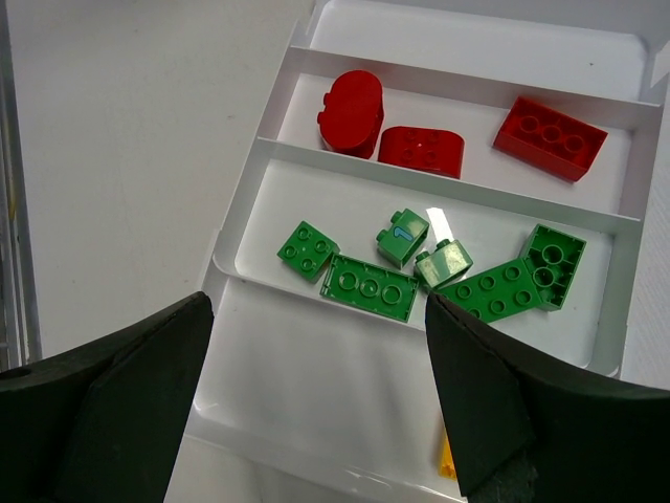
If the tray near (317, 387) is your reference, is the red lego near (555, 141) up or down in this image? up
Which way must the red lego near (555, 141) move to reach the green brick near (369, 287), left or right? left
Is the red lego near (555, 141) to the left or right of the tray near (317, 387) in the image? right
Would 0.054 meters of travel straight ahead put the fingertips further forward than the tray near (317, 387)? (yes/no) Yes
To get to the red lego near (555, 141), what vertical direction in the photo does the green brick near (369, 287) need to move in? up
